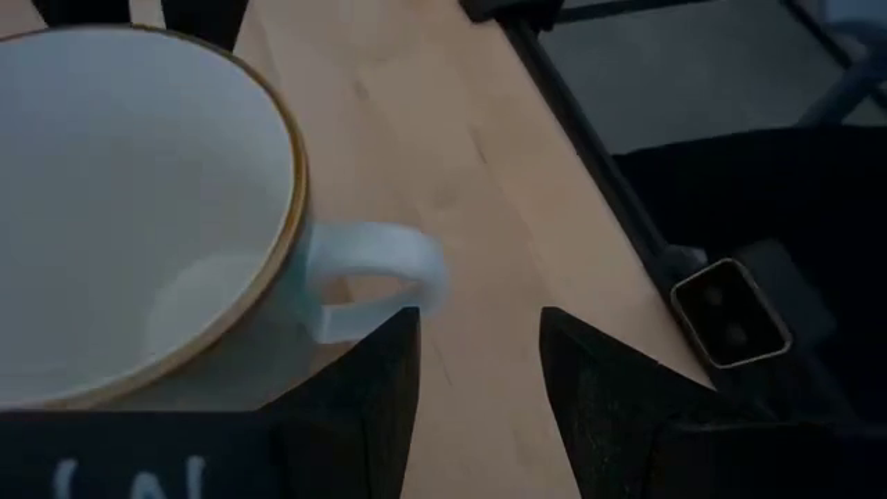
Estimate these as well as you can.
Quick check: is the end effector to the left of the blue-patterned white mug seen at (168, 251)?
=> no
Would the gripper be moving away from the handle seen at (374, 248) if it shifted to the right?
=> yes
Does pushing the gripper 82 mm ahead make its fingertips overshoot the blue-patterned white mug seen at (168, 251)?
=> yes
